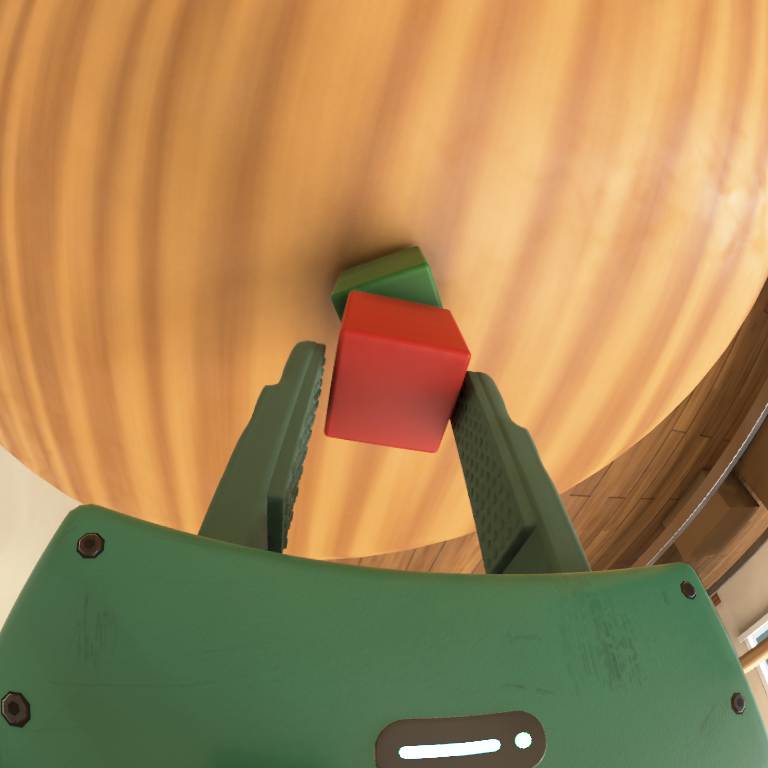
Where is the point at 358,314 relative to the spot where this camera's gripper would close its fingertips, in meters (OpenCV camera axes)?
(-0.011, -0.018, -0.020)

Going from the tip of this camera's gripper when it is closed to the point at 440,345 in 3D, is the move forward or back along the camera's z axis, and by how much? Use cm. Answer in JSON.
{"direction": "back", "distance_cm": 2.9}

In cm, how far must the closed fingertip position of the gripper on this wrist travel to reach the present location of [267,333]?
9.0

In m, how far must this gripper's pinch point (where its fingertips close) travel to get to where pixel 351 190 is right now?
0.09

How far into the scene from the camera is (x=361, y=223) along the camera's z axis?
0.572 feet

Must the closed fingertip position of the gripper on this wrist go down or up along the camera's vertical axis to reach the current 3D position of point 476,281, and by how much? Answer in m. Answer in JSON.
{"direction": "up", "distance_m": 0.048}

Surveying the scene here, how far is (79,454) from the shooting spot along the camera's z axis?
0.25 m

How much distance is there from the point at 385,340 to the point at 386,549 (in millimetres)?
240

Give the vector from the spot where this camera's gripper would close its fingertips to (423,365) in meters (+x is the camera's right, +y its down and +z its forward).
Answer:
(0.010, -0.001, -0.027)

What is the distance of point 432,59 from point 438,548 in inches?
53.66

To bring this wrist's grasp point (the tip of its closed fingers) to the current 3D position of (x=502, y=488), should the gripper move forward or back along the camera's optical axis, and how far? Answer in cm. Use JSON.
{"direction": "back", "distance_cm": 5.7}

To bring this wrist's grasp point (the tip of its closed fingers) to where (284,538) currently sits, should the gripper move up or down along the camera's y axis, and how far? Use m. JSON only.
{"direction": "down", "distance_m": 0.039}

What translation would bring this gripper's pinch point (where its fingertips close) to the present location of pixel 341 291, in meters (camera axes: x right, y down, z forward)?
(-0.020, -0.032, 0.005)

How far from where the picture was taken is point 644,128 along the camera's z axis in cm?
14.1

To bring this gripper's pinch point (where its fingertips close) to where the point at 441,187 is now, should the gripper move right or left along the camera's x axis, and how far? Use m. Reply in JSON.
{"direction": "right", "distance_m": 0.025}

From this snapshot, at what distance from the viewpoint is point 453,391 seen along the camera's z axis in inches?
4.88

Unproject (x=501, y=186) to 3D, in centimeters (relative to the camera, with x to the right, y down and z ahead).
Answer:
(5.7, -9.6, 16.4)

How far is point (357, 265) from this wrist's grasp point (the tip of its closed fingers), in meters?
0.07

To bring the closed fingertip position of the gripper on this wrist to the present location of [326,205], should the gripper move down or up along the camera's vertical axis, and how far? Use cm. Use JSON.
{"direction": "up", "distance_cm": 8.0}

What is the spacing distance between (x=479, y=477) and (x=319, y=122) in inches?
6.45
